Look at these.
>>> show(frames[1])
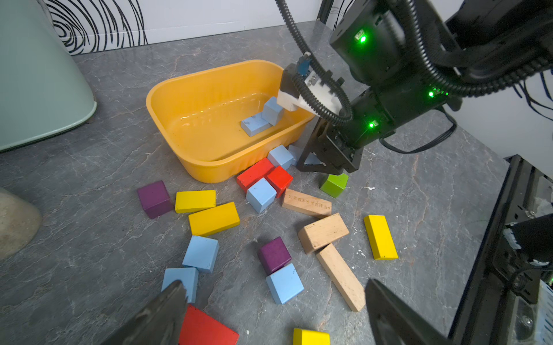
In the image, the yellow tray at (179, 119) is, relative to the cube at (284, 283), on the left.
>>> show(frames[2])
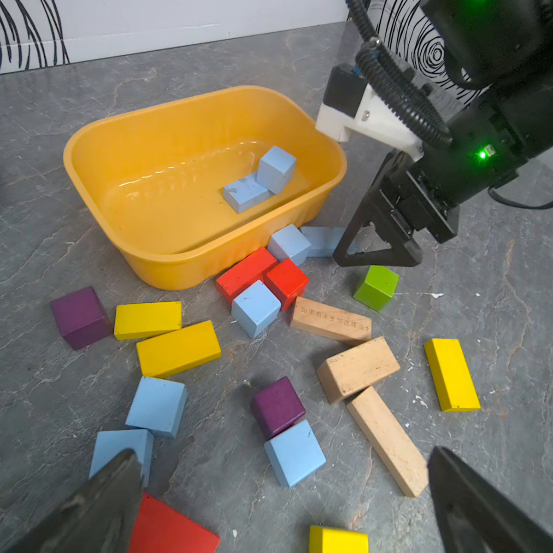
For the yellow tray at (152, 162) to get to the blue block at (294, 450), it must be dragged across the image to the right.
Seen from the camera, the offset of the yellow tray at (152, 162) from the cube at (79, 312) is 0.9 cm to the right, 14.0 cm up and 10.6 cm forward.
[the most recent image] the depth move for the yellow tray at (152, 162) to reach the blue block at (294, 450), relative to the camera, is closer
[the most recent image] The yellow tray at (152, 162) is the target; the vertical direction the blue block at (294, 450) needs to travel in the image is up.
